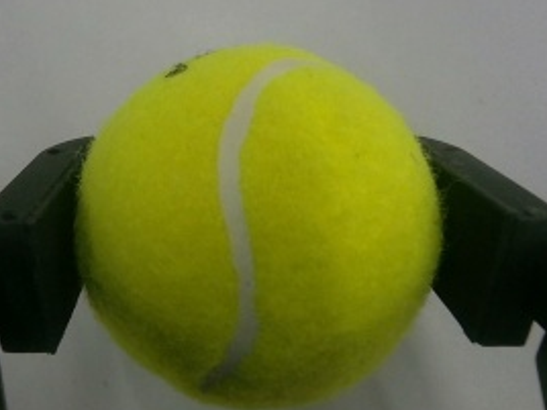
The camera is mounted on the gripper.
For the tennis ball at (260, 231), the width is 6 cm.
